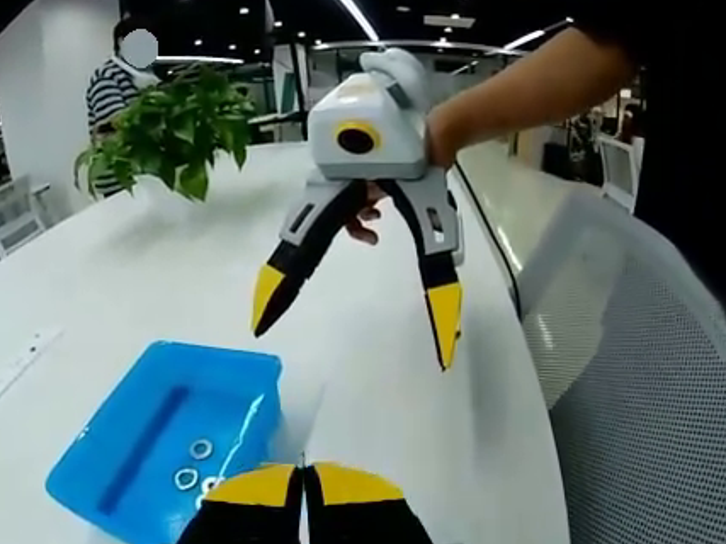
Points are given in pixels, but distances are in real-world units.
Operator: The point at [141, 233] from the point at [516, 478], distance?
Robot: 78.5cm
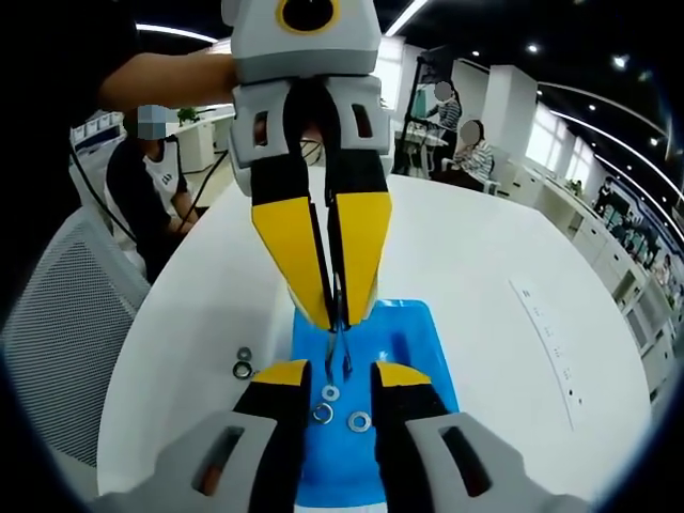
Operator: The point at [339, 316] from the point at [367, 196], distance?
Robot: 4.5cm
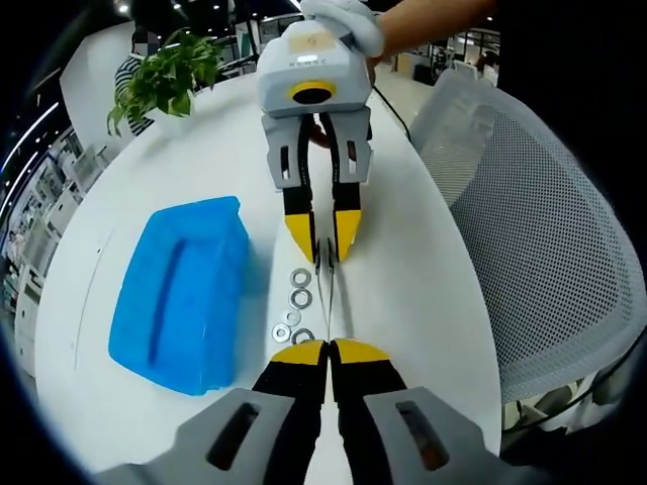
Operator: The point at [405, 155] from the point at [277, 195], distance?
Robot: 20.4cm
